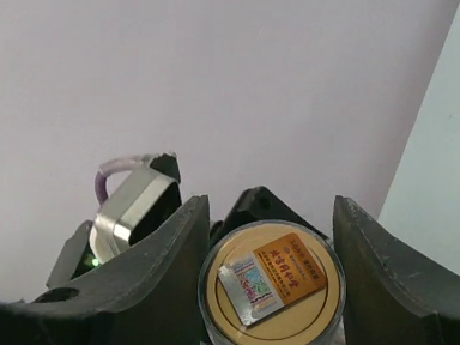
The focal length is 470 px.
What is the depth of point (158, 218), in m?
0.243
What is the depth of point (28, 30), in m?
0.753
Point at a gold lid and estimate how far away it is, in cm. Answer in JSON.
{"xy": [302, 321], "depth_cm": 11.9}
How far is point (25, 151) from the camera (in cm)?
75.0
